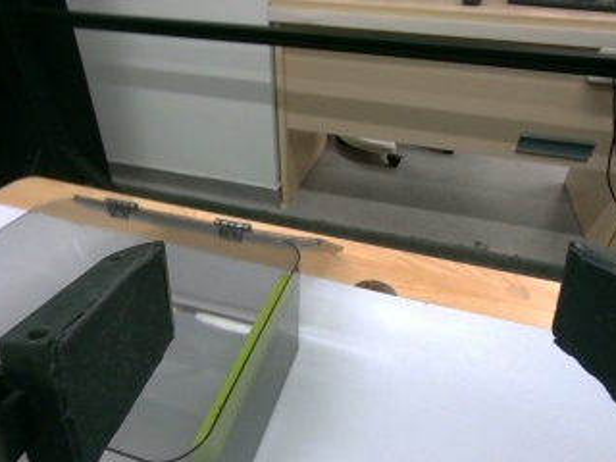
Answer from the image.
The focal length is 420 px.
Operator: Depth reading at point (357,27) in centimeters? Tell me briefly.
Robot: Point (357,27) lies at roughly 118.4 cm from the camera.
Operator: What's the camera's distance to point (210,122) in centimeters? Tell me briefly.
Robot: Looking through the camera, point (210,122) is about 152.9 cm away.
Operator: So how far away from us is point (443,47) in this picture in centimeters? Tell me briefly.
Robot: The z-distance from the camera to point (443,47) is 89.8 cm.
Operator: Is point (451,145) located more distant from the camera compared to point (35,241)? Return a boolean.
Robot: True
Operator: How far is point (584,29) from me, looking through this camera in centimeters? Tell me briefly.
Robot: The depth of point (584,29) is 102.4 cm.
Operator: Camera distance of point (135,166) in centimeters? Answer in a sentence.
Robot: In this image, the depth of point (135,166) is roughly 176.0 cm.
